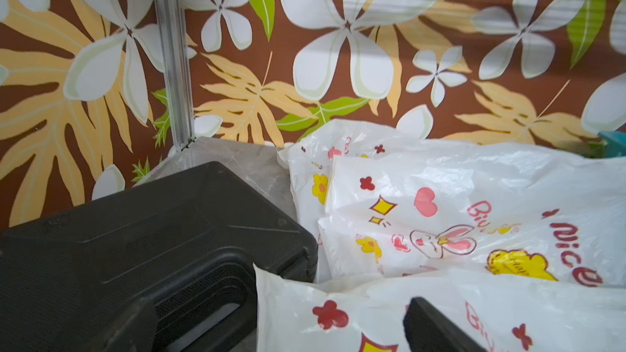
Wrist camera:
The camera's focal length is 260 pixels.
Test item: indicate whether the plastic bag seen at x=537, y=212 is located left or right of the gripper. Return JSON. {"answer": "right"}
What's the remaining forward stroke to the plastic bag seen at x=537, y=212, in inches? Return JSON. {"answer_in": 6.6}
